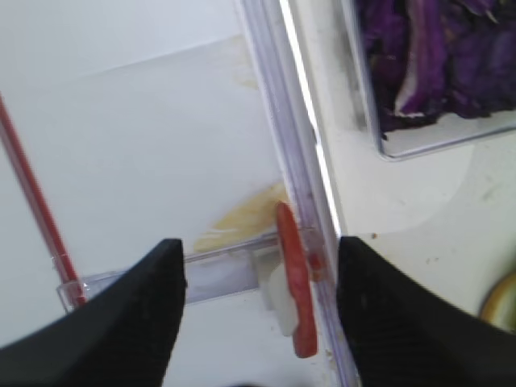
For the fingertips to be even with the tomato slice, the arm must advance 0.085m.
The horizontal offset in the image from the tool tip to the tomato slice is 0.021m to the right.
